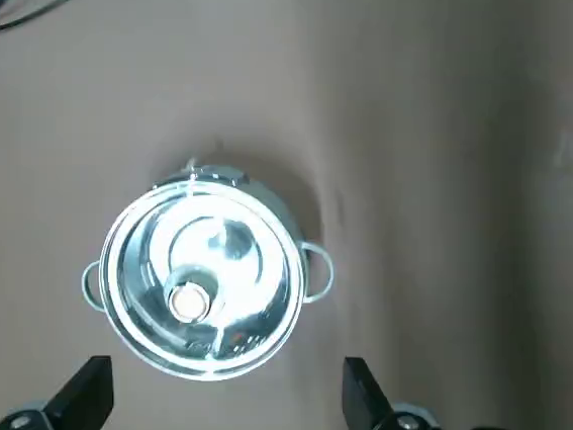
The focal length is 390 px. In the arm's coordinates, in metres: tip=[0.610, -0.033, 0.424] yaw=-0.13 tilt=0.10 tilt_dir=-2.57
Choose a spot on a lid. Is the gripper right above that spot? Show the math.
Lid: at (201, 280)
Where the gripper would land: (269, 228)
Offset right in the image ≈ -0.070 m
Offset up in the image ≈ -0.049 m
Image right, in the arm's axes = (cos(yaw), sin(yaw)) = (cos(-0.13), sin(-0.13)) = (0.992, -0.130)
Image up, in the arm's axes = (-sin(yaw), cos(yaw)) = (0.130, 0.992)
Move = offset right × image right + offset up × image up = -0.070 × (0.992, -0.130) + (-0.049) × (0.130, 0.992) = (-0.076, -0.040) m
Goal = tip + move = (0.610, -0.033) + (-0.076, -0.040) = (0.534, -0.073) m
Length of the move = √((-0.076)² + (-0.040)²) = 0.086 m
Lined up (within 0.02 m)? 0.086 ≥ 0.02, so no
